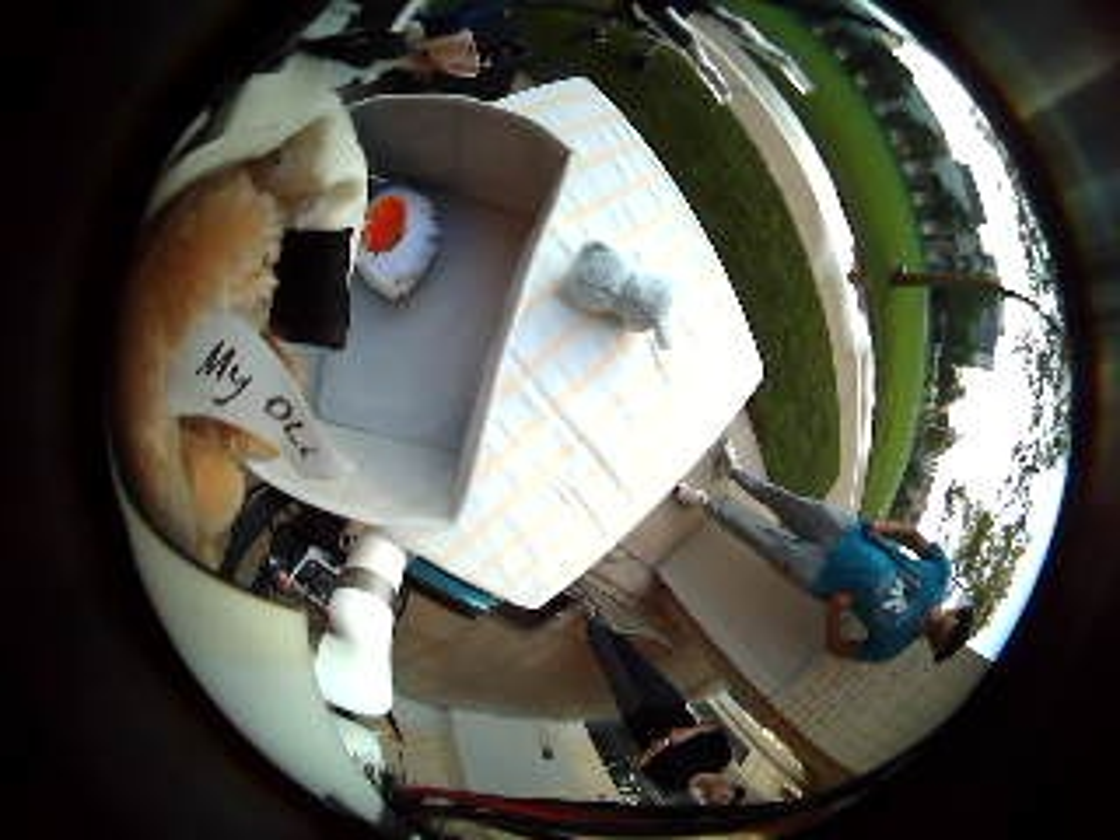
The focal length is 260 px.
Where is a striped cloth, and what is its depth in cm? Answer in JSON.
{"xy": [600, 421], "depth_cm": 39.6}
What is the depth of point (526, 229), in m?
0.296
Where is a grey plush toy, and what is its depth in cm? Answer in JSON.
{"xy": [600, 285], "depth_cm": 29.5}
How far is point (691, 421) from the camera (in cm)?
46.8
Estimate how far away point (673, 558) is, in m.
1.586
